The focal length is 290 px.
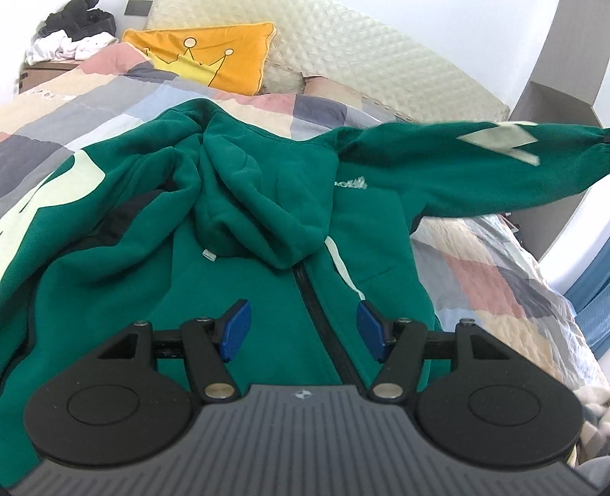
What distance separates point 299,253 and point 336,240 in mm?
72

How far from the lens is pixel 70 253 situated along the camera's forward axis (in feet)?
0.52

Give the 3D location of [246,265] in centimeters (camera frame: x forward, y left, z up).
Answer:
(26.6, 5.5, -2.5)

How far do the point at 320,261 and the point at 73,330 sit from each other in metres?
0.24

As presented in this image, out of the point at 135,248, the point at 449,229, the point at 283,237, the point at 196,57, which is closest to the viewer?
the point at 135,248

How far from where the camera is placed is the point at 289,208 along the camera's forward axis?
1.066 ft

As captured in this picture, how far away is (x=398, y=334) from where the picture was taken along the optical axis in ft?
0.32

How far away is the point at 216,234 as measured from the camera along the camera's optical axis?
25.6 cm

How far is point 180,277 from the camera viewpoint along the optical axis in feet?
0.71

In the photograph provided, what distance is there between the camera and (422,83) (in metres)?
1.03

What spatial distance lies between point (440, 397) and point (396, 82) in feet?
4.12

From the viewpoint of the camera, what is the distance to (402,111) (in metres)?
1.10

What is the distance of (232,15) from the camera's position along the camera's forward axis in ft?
2.80

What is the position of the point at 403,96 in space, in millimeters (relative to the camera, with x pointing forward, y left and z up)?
(1064, -428, 613)

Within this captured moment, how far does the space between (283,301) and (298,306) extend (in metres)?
0.01

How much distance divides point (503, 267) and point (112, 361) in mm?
810

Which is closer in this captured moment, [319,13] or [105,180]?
[105,180]

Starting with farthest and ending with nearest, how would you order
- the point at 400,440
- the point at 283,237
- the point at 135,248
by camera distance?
1. the point at 283,237
2. the point at 135,248
3. the point at 400,440

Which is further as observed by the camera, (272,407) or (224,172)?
(224,172)

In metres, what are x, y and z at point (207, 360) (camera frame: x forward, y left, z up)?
(0.073, 0.028, -0.035)

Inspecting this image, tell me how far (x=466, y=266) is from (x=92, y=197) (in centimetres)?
63.2

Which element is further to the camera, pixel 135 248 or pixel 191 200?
pixel 191 200

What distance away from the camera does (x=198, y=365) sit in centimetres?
7.0
